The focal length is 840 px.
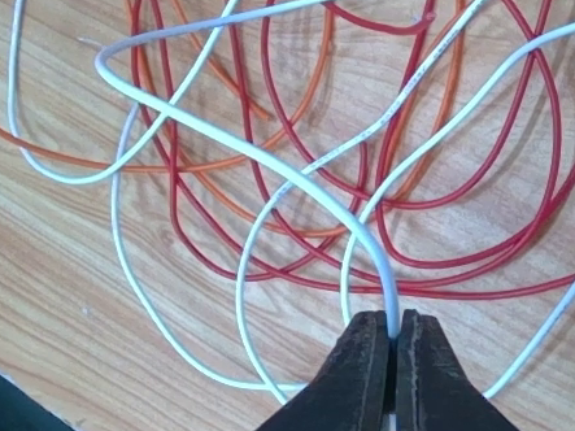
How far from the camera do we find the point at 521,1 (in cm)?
20.1

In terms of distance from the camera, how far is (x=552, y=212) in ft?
0.649

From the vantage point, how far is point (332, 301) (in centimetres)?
23.1

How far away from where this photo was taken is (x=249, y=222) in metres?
0.245

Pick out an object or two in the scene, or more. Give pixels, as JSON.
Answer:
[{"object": "white cable", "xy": [270, 162]}]

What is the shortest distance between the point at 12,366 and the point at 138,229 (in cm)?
7.4

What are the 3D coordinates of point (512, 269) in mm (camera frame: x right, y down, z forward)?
(56, 13, 204)

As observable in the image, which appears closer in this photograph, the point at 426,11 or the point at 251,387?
the point at 426,11

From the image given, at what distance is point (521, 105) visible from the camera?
0.662 ft

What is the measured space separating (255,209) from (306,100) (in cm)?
3.6

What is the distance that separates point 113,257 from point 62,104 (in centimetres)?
5.3

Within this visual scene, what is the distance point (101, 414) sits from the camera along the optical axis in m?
0.276

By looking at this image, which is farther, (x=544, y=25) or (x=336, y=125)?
(x=336, y=125)

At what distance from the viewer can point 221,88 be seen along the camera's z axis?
249 millimetres

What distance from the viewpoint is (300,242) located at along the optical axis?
0.227 meters

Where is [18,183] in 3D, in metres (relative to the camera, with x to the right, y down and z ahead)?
(-0.089, -0.010, 0.294)

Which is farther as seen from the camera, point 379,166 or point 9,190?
point 9,190

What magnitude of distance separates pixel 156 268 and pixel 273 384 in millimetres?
53
